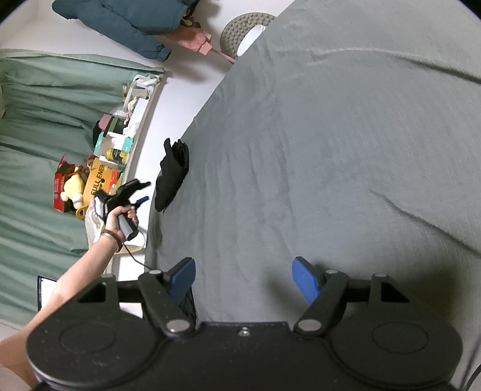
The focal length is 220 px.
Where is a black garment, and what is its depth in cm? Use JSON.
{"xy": [174, 166], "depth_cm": 58.5}
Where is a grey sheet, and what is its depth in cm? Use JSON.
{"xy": [336, 146], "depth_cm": 19.6}
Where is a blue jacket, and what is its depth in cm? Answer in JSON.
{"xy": [134, 34], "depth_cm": 75.9}
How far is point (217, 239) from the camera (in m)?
0.355
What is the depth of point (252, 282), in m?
0.261
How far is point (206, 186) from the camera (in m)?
0.439
